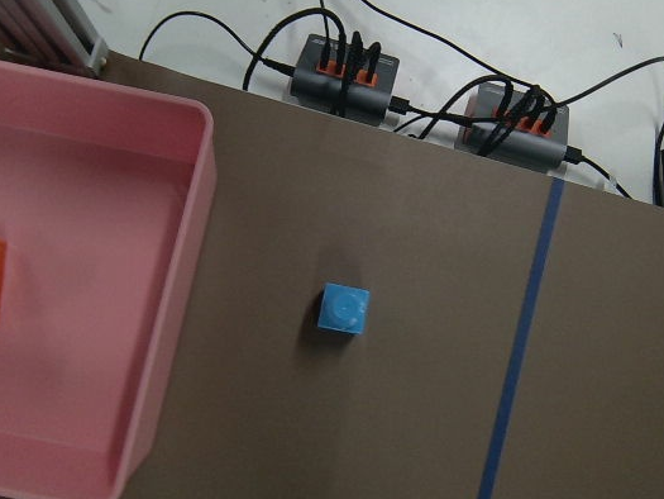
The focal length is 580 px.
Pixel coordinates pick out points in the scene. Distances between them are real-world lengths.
pixel column 439, row 366–pixel column 639, row 467 distance: 6.8 inches
Euclidean distance pixel column 473, row 332 to pixel column 435, row 158: 5.5 inches
camera-to-pixel column 639, row 467 distance: 17.3 inches
pixel column 435, row 158 depth estimate: 18.5 inches
pixel column 266, row 302 depth (from camera): 17.4 inches
pixel column 473, row 332 depth from viewpoint: 17.6 inches
point-to-point distance pixel column 419, row 390–pixel column 266, row 255: 6.1 inches
